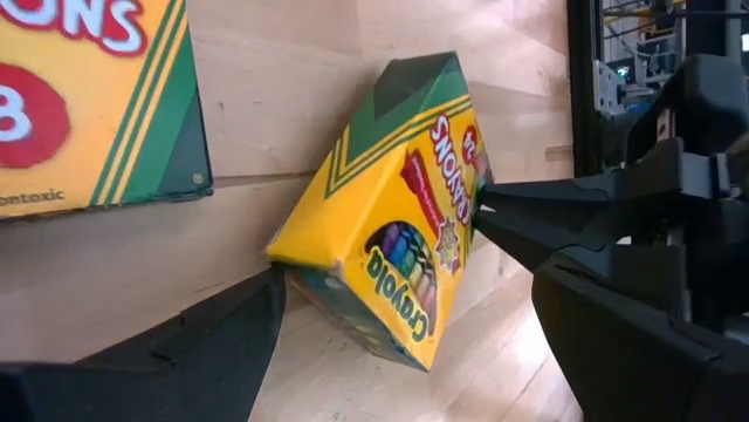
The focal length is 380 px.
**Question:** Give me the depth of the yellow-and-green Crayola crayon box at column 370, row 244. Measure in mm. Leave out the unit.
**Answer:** 107

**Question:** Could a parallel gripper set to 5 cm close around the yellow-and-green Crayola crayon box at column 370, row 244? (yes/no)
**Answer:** No

